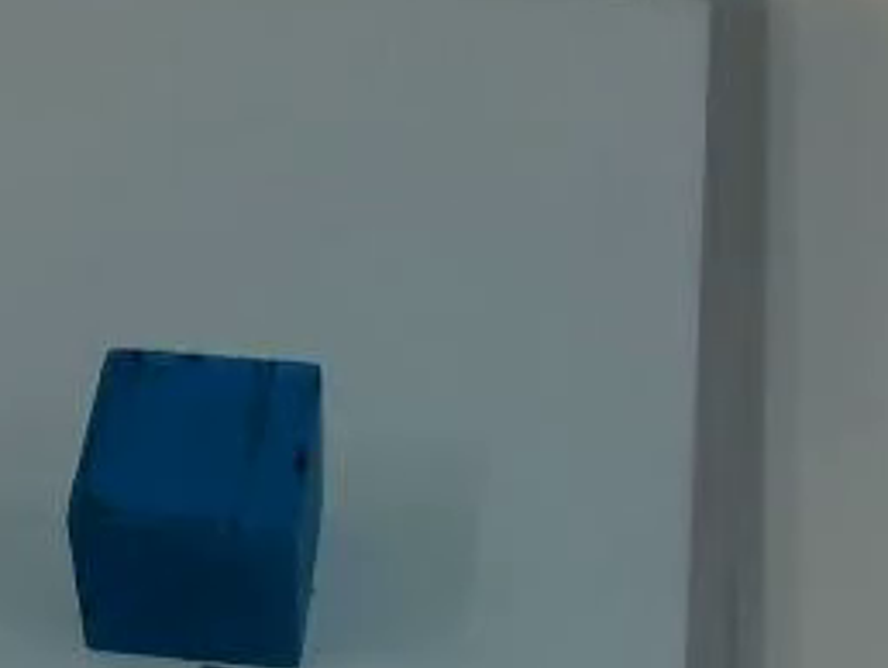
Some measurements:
From the image, the width of the blue cube at 197,511 is estimated at 2.1 inches.
The blue cube at 197,511 is at a depth of 17.1 inches.
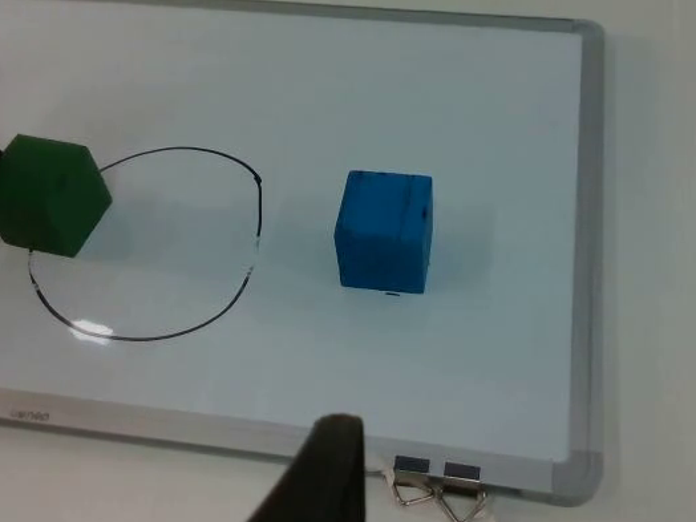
The green cube at 44,195 is at a depth of 18.1 inches.
